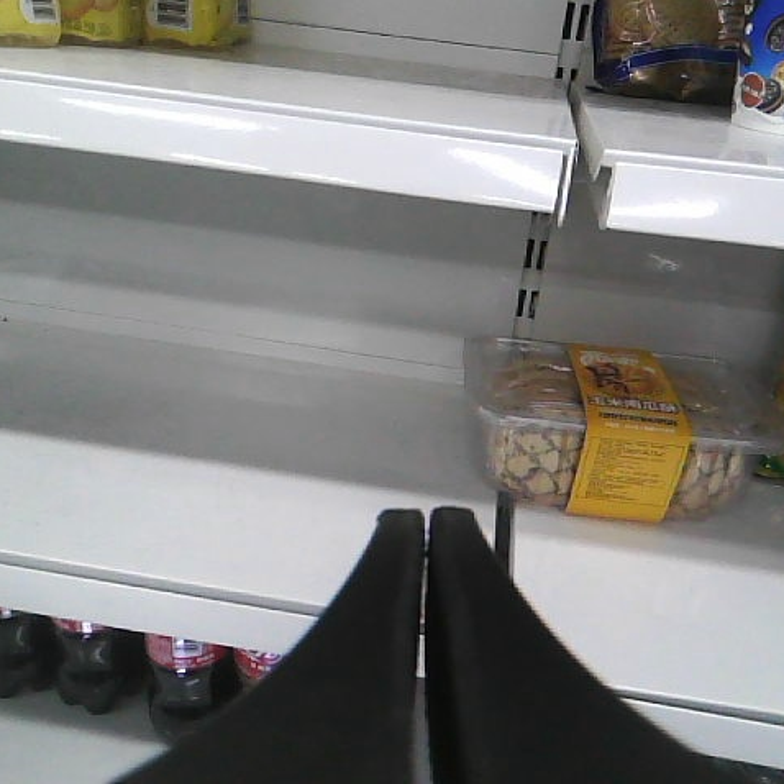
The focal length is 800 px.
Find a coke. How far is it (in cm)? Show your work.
Pixel: (194, 676)
Endpoints: (151, 688), (238, 683)
Size in the image = sqrt((238 - 151)**2 + (688 - 683)**2) = 87 px
Actual size ~ 7.4 cm
Depth = focal length * actual size / size in the image = 800 * 7.4 / 87 = 68.0 cm
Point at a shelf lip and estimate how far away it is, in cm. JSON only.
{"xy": [245, 115], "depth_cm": 37.4}
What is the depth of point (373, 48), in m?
0.691
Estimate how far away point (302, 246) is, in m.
0.777
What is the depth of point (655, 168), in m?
0.338
